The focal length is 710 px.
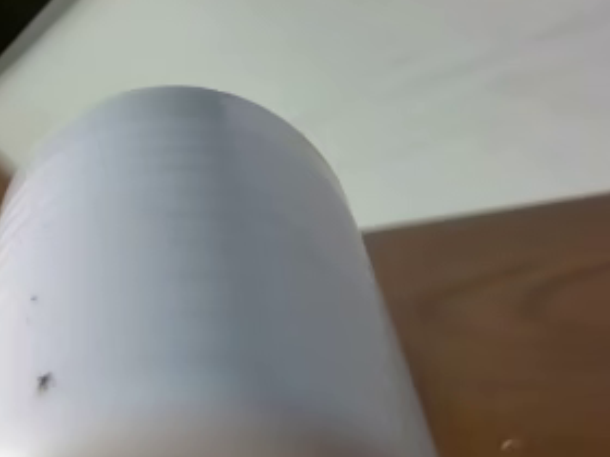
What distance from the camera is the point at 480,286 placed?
1.922ft

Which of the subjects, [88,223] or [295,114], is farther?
[295,114]

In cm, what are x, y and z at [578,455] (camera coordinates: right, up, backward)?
(15.2, -13.0, -42.8)

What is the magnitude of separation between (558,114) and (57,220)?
51.3 cm

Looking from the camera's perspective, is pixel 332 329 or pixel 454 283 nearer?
pixel 332 329

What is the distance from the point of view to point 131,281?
7.5 cm

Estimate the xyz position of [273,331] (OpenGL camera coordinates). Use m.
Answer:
(-0.003, -0.011, -0.073)

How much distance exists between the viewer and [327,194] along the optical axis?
108mm

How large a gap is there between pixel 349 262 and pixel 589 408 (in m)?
0.397

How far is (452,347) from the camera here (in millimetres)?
553

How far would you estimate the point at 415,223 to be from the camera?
710 mm

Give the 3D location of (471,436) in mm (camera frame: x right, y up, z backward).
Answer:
(106, -137, -482)

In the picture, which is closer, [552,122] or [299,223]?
[299,223]

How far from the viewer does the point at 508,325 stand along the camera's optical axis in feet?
1.764

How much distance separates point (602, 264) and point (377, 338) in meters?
0.479

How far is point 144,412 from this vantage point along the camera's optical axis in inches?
2.40

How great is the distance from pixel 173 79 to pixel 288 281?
2.216 feet

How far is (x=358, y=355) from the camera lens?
0.079 meters

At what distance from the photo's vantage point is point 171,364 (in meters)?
0.065

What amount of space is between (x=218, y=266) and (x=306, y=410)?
0.067ft

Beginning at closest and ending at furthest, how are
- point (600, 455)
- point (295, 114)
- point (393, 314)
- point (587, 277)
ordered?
1. point (600, 455)
2. point (587, 277)
3. point (393, 314)
4. point (295, 114)

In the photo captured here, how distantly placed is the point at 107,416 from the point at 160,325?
12mm

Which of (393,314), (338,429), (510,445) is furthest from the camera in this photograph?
(393,314)
